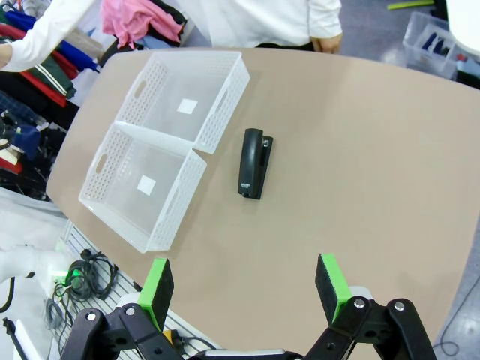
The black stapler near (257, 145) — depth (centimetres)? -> ~44.8 cm
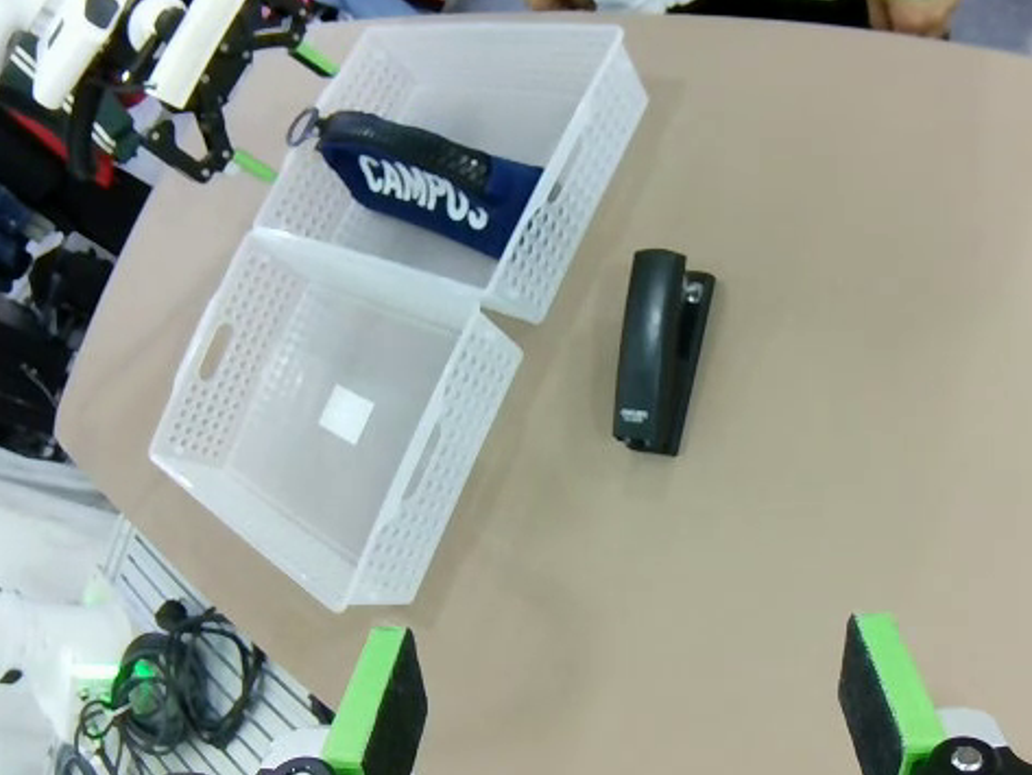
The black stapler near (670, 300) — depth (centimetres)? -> ~44.9 cm
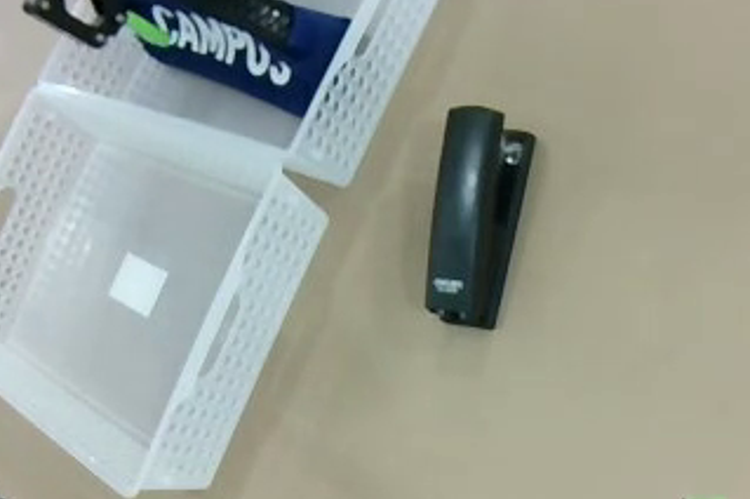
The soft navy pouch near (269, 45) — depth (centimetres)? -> ~52.9 cm
